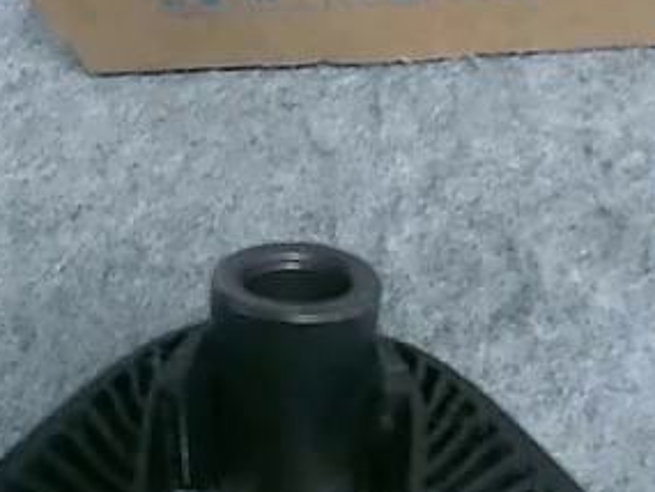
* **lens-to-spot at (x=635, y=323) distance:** 19 centimetres
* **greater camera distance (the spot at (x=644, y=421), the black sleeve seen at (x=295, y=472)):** The spot at (x=644, y=421)
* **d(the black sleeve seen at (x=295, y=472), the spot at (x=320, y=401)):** 1 centimetre
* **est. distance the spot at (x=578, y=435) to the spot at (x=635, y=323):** 2 centimetres
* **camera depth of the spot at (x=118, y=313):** 23 centimetres
